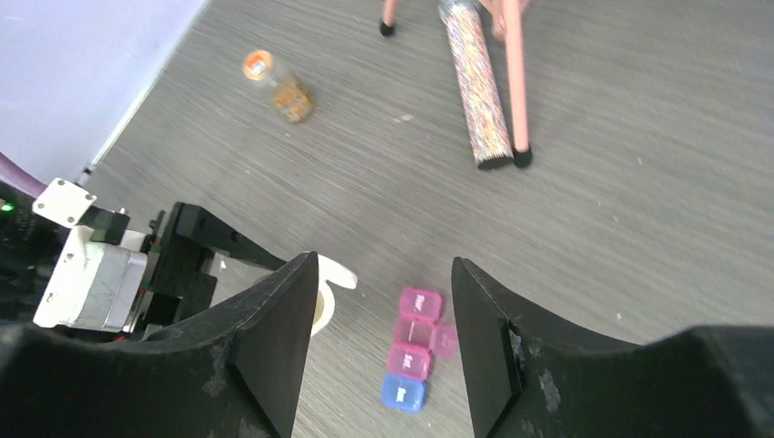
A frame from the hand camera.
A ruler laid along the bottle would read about 0.100 meters.
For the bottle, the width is 0.042 meters.
